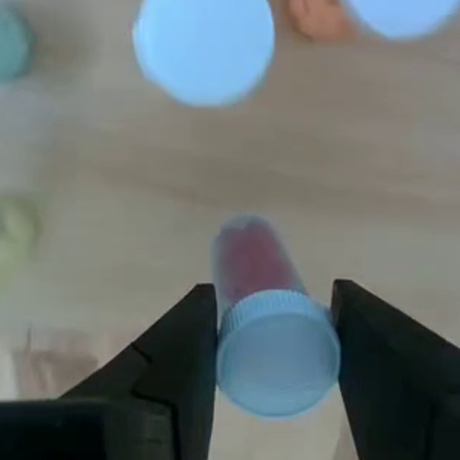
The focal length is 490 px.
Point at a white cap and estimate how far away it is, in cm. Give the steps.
Location: (206, 20)
Endpoints: (143, 1), (268, 63)
Apparent size = √((268 − 143)² + (63 − 1)²) = 140 px
Actual size ≈ 2.6 cm
Depth = focal length × actual size / apparent size = 490 × 2.6 / 140 = 9.1 cm
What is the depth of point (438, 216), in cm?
17.3
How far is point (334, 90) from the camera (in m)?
0.156
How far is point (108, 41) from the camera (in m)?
0.148
